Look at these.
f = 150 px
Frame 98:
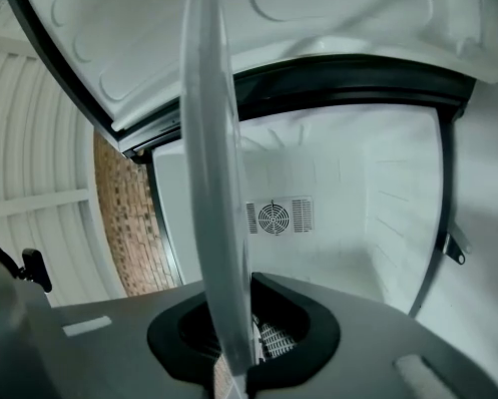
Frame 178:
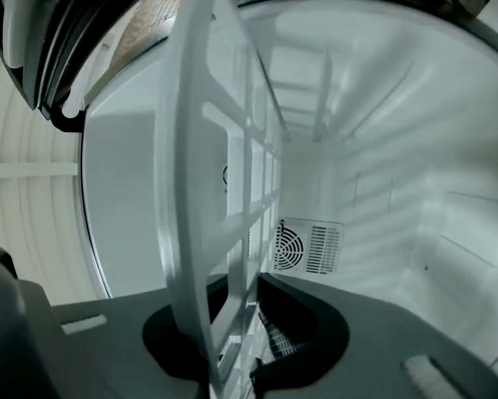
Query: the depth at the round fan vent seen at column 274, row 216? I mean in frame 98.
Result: 40.2 cm or so.
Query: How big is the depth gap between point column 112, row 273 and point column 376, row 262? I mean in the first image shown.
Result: Something like 77.9 cm.
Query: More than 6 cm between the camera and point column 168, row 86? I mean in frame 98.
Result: yep
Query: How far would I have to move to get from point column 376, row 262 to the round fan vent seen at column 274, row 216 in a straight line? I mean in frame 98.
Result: Around 29.0 cm.
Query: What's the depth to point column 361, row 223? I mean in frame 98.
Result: Point column 361, row 223 sits about 34.1 cm away.
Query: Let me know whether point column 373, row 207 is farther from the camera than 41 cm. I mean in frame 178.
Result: nope
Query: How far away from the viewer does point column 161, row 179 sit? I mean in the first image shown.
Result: Roughly 23.4 cm.
